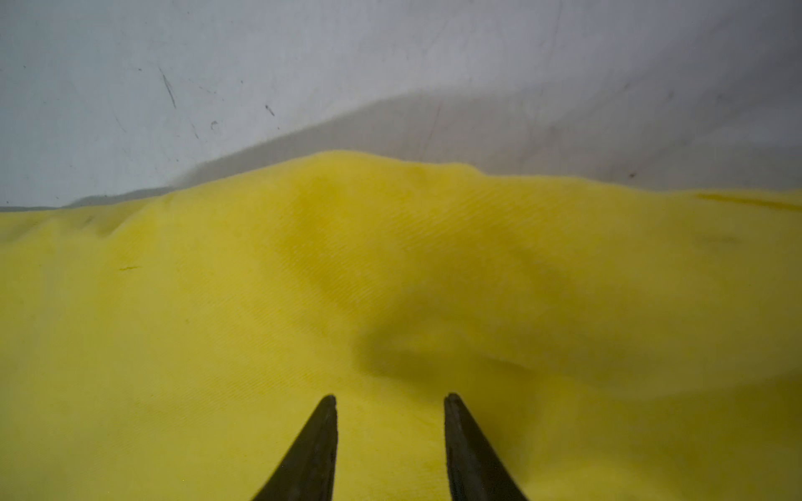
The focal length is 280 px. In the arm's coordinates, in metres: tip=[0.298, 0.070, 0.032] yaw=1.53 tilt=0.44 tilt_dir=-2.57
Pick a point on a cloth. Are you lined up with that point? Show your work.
Cloth: at (369, 254)
Where the gripper would land: (396, 384)
Gap right in the image: about -0.007 m
Gap up in the image: about 0.048 m
Image right, in the arm's axes = (cos(yaw), sin(yaw)) = (cos(1.53), sin(1.53)) = (0.041, 0.999)
Image up, in the arm's axes = (-sin(yaw), cos(yaw)) = (-0.999, 0.041)
Move = gap right * image right + gap up * image up = -0.007 * (0.041, 0.999) + 0.048 * (-0.999, 0.041) = (-0.048, -0.005) m
New position = tip + move = (0.298, 0.070) + (-0.048, -0.005) = (0.250, 0.065) m
Distance to move = sqrt((-0.048)^2 + (-0.005)^2) = 0.048 m
Lined up (within 0.02 m)? 0.048 >= 0.02, so no
